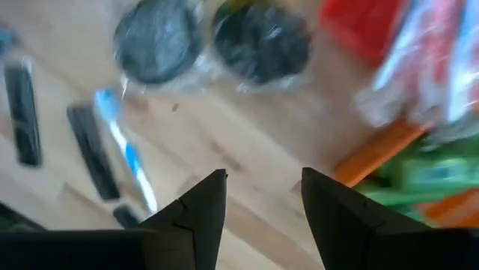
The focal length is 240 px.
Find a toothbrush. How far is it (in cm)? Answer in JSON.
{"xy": [107, 103], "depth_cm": 25.8}
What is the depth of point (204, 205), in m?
0.070
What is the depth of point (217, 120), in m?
0.262
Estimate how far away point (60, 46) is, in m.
0.253
